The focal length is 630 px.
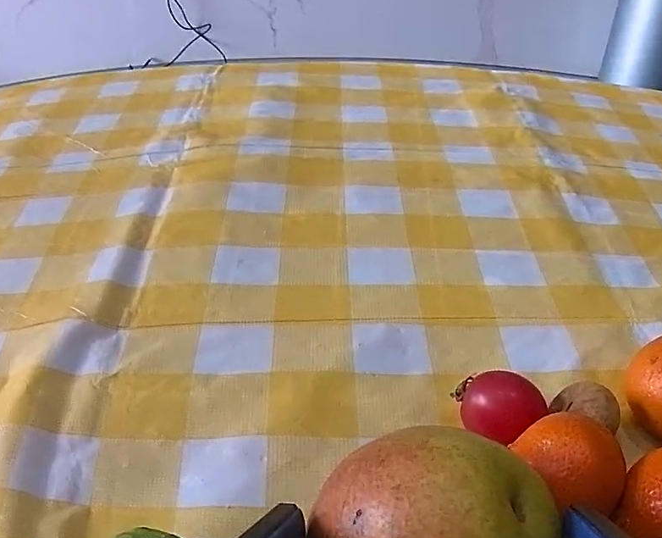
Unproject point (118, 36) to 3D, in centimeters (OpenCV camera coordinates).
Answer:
(-58.4, -63.4, 156.4)

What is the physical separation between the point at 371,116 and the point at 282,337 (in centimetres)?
21.6

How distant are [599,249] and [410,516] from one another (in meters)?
0.231

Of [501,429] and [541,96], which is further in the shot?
[541,96]

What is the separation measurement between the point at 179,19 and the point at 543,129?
1.385 metres

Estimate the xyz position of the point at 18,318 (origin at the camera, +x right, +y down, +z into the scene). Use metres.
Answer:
(-0.146, 0.018, 0.267)

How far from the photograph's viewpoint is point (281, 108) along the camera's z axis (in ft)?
1.406

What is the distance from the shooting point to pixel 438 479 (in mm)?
132

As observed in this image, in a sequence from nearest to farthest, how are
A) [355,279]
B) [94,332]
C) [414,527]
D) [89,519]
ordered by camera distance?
1. [414,527]
2. [89,519]
3. [94,332]
4. [355,279]

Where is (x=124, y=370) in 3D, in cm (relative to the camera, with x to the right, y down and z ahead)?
(-8.3, 3.8, 24.1)

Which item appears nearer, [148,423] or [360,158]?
[148,423]

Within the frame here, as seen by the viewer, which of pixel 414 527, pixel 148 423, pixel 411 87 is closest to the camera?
pixel 414 527

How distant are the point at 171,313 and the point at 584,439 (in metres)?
0.177

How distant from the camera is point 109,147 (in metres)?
0.391

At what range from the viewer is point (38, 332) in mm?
255

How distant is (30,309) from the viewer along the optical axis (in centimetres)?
27.2

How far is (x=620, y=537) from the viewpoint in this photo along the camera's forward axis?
0.339 feet

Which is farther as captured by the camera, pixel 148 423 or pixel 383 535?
pixel 148 423

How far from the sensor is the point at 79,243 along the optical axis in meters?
0.311

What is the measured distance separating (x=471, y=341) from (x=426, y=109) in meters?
0.230

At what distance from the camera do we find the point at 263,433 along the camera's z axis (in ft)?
0.715

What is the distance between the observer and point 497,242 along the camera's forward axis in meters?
0.311

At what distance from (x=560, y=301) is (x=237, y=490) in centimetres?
16.8
